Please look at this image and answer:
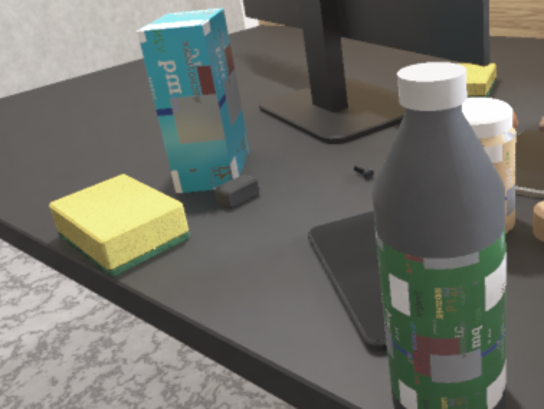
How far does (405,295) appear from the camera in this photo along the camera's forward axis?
0.258 meters

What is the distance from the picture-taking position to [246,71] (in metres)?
1.048

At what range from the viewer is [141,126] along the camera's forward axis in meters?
0.838

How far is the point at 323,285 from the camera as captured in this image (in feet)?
1.394

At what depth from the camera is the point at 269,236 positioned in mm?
501

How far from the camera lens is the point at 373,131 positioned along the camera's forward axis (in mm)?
672

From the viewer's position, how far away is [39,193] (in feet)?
2.205
